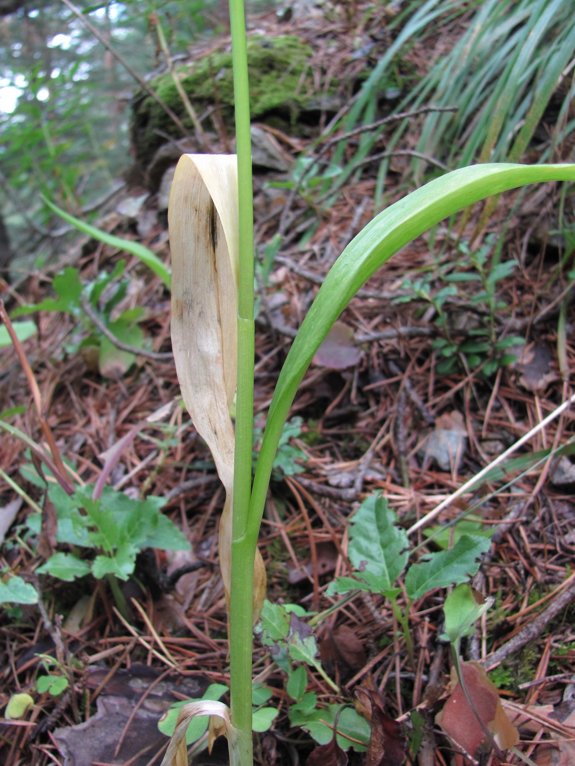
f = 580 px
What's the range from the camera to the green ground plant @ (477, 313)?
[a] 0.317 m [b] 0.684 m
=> a
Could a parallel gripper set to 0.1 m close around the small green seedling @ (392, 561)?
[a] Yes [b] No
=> a
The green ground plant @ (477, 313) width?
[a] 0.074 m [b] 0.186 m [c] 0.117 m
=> a
